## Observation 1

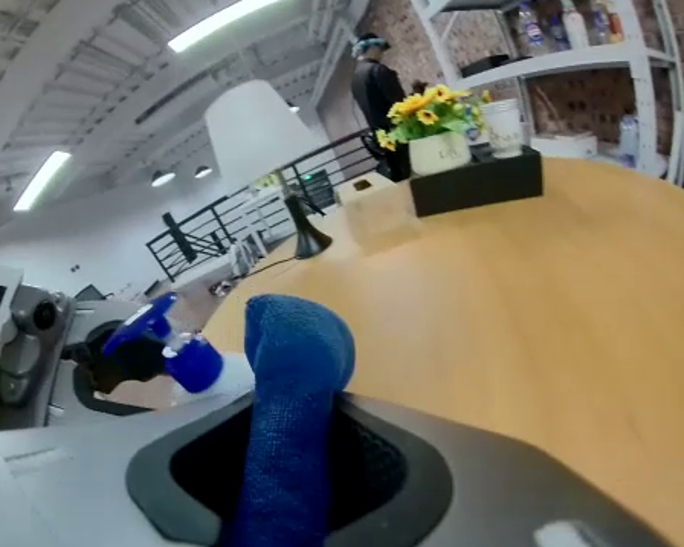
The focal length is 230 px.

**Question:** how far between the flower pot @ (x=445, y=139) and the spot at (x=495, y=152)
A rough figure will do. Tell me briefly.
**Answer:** I get 4 inches.

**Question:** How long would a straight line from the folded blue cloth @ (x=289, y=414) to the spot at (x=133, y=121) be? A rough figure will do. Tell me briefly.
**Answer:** Estimated: 167 inches.

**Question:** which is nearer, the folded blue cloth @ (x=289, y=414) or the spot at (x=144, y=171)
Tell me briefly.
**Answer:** Pretty sure it's the folded blue cloth @ (x=289, y=414).

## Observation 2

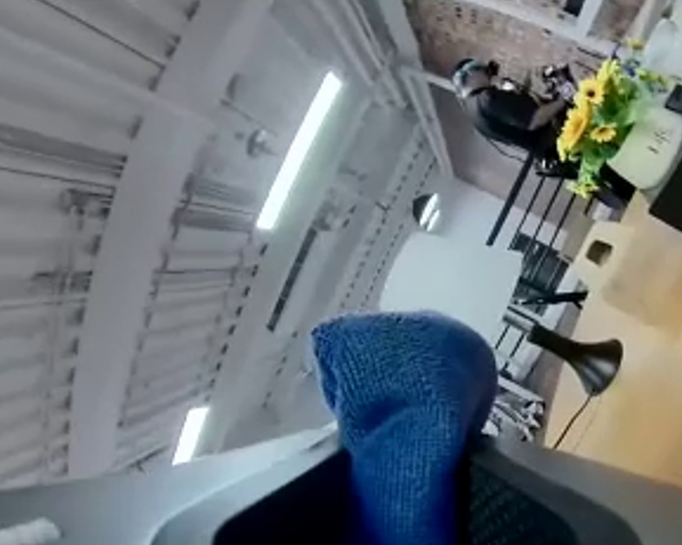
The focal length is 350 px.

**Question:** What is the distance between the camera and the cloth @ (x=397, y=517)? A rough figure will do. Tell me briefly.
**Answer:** It's roughly 3 inches from the lens.

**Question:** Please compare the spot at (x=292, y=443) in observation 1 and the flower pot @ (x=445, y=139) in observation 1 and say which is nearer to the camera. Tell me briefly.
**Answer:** The spot at (x=292, y=443) in observation 1 is in front.

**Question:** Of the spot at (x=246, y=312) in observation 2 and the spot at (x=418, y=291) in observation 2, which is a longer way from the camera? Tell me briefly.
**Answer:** I'd go with the spot at (x=246, y=312) in observation 2.

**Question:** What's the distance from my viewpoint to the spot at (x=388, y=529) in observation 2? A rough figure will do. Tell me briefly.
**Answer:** I'd estimate 3 inches.

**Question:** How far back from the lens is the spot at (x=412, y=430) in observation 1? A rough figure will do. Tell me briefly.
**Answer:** I'd say 3 inches.

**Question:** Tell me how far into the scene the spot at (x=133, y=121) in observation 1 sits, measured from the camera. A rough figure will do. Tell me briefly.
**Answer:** Roughly 84 inches.

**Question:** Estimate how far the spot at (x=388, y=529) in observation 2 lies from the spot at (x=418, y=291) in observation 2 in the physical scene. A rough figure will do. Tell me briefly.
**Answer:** Close to 17 inches.

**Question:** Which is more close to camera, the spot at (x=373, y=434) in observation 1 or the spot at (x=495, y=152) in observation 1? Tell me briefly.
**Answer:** The spot at (x=373, y=434) in observation 1 is closer.

